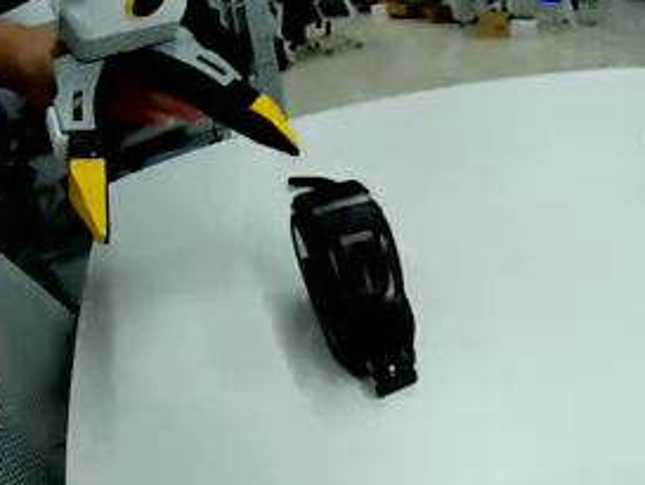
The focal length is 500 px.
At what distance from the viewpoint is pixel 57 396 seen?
308 mm

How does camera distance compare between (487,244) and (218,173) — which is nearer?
(487,244)

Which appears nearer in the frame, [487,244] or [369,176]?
[487,244]

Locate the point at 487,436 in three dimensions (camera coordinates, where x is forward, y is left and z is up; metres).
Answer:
(0.211, -0.076, -0.090)

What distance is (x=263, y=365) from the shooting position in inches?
10.75

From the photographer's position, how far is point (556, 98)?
1.866 ft

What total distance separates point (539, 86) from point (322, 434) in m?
0.568

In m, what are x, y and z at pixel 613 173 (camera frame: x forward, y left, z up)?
(0.397, -0.259, 0.070)

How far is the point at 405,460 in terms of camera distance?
0.689ft

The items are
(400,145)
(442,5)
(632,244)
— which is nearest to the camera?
(632,244)

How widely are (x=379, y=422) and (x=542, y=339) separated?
0.104m

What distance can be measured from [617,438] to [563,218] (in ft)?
0.637

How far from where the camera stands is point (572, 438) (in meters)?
0.199

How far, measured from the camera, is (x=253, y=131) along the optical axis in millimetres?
310

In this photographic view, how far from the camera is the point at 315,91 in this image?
295.6 cm

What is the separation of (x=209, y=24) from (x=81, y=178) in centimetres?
86.4

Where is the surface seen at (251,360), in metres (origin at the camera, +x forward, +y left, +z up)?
(0.277, 0.041, -0.066)

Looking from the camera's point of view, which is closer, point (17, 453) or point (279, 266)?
point (17, 453)

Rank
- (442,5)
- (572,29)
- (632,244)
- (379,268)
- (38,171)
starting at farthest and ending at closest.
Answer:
(442,5), (572,29), (38,171), (632,244), (379,268)

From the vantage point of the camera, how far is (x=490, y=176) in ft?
1.352

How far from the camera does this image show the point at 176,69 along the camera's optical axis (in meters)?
0.312

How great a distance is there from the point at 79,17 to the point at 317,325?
24.3 cm

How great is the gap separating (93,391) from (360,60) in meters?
3.507
